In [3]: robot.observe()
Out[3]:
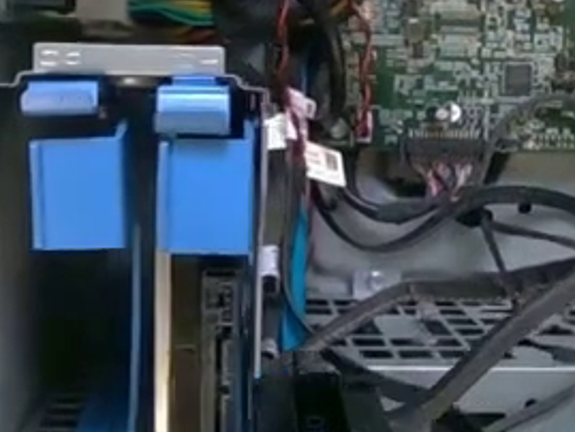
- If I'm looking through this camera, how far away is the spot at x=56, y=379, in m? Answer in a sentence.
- Along the camera's viewing axis, the spot at x=56, y=379 is 0.305 m out.
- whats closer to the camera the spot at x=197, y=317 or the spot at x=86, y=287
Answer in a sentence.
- When the spot at x=197, y=317 and the spot at x=86, y=287 are compared by distance to the camera, the closer is the spot at x=197, y=317.
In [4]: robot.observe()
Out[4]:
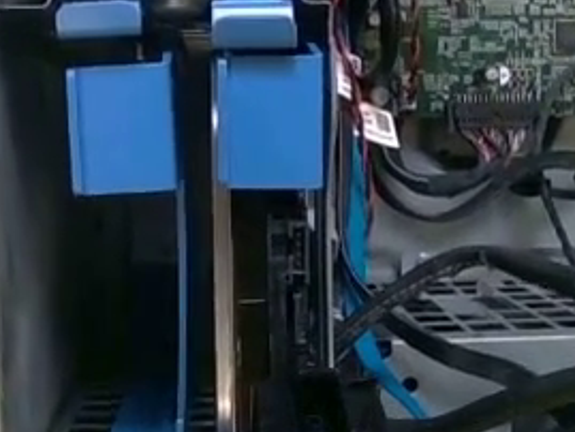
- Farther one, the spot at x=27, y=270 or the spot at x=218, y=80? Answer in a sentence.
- Of the spot at x=27, y=270 and the spot at x=218, y=80, the one sitting further away is the spot at x=27, y=270.
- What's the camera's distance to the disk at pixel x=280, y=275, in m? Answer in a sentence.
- In this image, the depth of the disk at pixel x=280, y=275 is roughly 0.175 m.
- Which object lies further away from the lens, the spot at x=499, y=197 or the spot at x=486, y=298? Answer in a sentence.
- From the camera's viewpoint, the farther of the spot at x=499, y=197 and the spot at x=486, y=298 is the spot at x=499, y=197.
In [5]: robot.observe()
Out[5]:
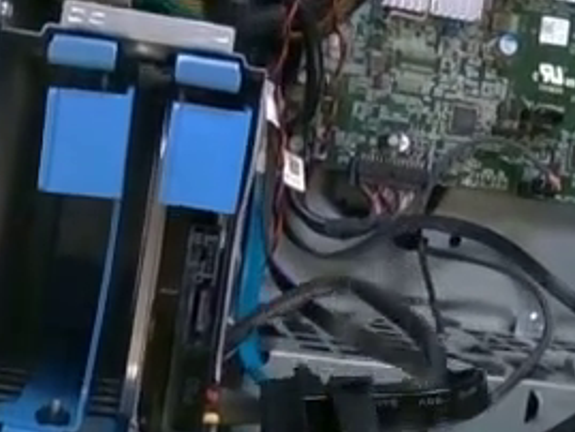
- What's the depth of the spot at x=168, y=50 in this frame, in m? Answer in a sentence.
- The z-distance from the camera to the spot at x=168, y=50 is 0.213 m.
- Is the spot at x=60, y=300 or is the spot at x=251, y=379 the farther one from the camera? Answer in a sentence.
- Between the spot at x=60, y=300 and the spot at x=251, y=379, the object deeper in the scene is the spot at x=60, y=300.
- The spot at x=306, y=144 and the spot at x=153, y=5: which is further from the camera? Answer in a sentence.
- Out of the spot at x=306, y=144 and the spot at x=153, y=5, the one further from the camera is the spot at x=306, y=144.
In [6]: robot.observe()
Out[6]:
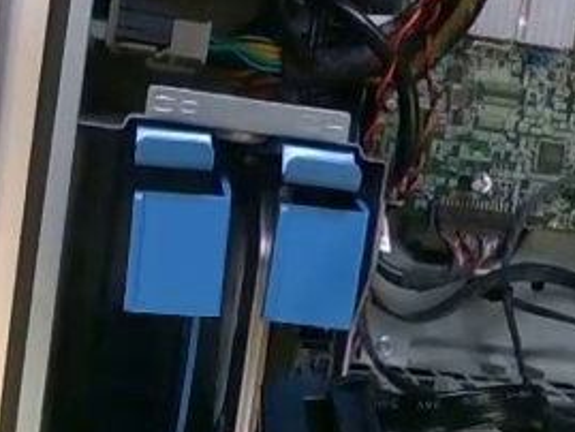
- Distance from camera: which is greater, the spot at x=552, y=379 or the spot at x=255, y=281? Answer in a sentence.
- Between the spot at x=552, y=379 and the spot at x=255, y=281, the object deeper in the scene is the spot at x=552, y=379.
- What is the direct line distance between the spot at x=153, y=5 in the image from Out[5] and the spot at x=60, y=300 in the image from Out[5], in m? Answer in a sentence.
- The segment joining the spot at x=153, y=5 in the image from Out[5] and the spot at x=60, y=300 in the image from Out[5] has a length of 0.140 m.
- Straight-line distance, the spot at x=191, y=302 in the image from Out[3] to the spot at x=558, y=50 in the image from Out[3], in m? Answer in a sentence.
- The spot at x=191, y=302 in the image from Out[3] and the spot at x=558, y=50 in the image from Out[3] are 0.210 m apart.
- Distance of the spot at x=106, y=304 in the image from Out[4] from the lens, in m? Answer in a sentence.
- As far as I can tell, the spot at x=106, y=304 in the image from Out[4] is 0.309 m from the camera.
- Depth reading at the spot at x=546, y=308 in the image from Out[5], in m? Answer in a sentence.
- The spot at x=546, y=308 in the image from Out[5] is at a depth of 0.390 m.
